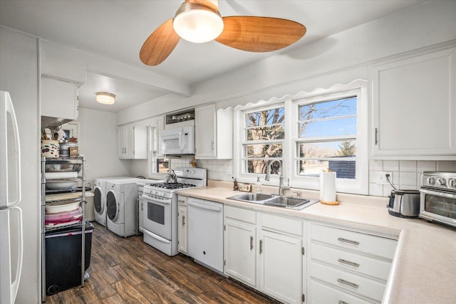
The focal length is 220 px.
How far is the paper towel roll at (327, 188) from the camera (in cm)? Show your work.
Endpoints: (327, 171), (327, 202)
Actual size ≈ 30.1 cm
Size in pixels = 202 - 171 = 31 px
Depth = focal length · actual size / size in pixels = 220 · 30.1 / 31 = 213.6 cm
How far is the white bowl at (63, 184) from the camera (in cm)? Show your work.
Endpoints: (45, 185), (76, 184)
Actual size ≈ 32.7 cm
Size in pixels = √((76 - 45)² + (185 - 184)²) = 31 px
Depth = focal length · actual size / size in pixels = 220 · 32.7 / 31 = 232.1 cm
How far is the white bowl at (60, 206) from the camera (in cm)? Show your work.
Endpoints: (45, 209), (79, 205)
Actual size ≈ 35.5 cm
Size in pixels = √((79 - 45)² + (209 - 205)²) = 34 px
Depth = focal length · actual size / size in pixels = 220 · 35.5 / 34 = 229.7 cm
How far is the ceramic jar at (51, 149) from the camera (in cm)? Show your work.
Endpoints: (50, 139), (50, 157)
Actual size ≈ 18.2 cm
Size in pixels = 157 - 139 = 18 px
Depth = focal length · actual size / size in pixels = 220 · 18.2 / 18 = 222.4 cm
